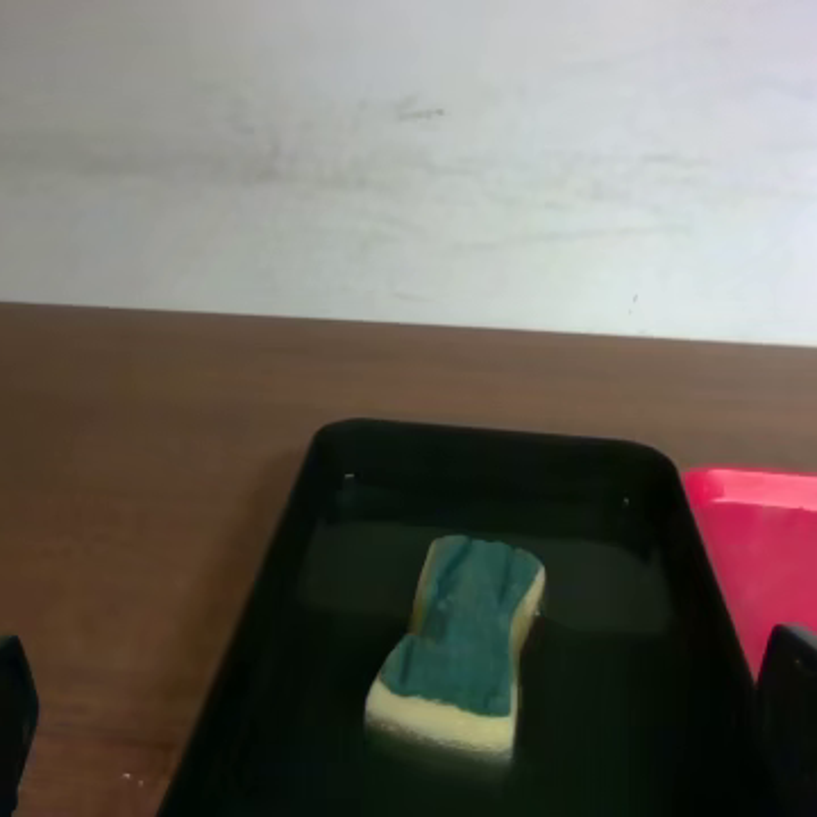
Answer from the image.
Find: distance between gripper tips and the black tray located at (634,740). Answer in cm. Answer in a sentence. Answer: The straight-line distance between the gripper tips and the black tray located at (634,740) is 22.1 cm.
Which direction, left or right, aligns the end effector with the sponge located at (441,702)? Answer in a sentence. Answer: From the hand's current position, the sponge located at (441,702) is to the right.
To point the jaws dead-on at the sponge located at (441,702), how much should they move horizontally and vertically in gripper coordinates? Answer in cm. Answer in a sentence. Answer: To line the gripper up with the sponge located at (441,702) in its own frame, it should move 1.5 cm right and 13.4 cm down.
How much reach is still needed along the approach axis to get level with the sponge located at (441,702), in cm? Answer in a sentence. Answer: For the fingertips to be even with the sponge located at (441,702), the arm must advance 11.7 cm.
